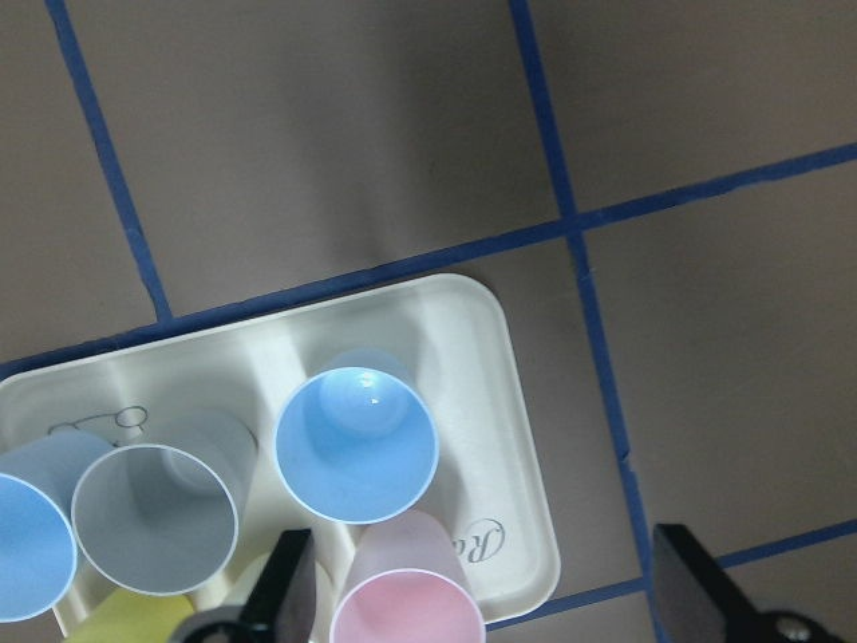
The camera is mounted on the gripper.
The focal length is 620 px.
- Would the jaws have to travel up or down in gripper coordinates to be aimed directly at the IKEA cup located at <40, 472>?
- down
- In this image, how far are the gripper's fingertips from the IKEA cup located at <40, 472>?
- 0.241 m
